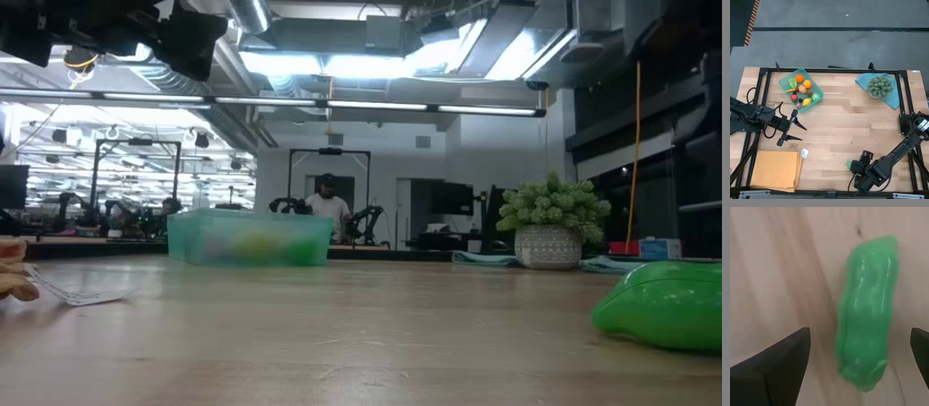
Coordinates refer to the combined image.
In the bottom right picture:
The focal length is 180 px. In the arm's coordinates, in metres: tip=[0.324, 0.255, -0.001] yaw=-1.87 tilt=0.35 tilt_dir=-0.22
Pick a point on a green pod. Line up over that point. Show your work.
Green pod: at (866, 312)
Going straight down, the gripper lands at: (865, 335)
Offset right in the image ≈ -0.001 m
Offset up in the image ≈ 0.014 m
Image right, in the arm's axes = (cos(yaw), sin(yaw)) = (cos(-1.87), sin(-1.87)) = (-0.295, -0.956)
Image up, in the arm's axes = (-sin(yaw), cos(yaw)) = (0.956, -0.295)
Move = offset right × image right + offset up × image up = -0.001 × (-0.295, -0.956) + 0.014 × (0.956, -0.295) = (0.014, -0.003) m
Goal = tip + move = (0.324, 0.255) + (0.014, -0.003) = (0.338, 0.252) m
Length of the move = √(0.014² + (-0.003)²) = 0.014 m
Lined up before moving (within 0.02 m)? 0.014 < 0.02, so yes
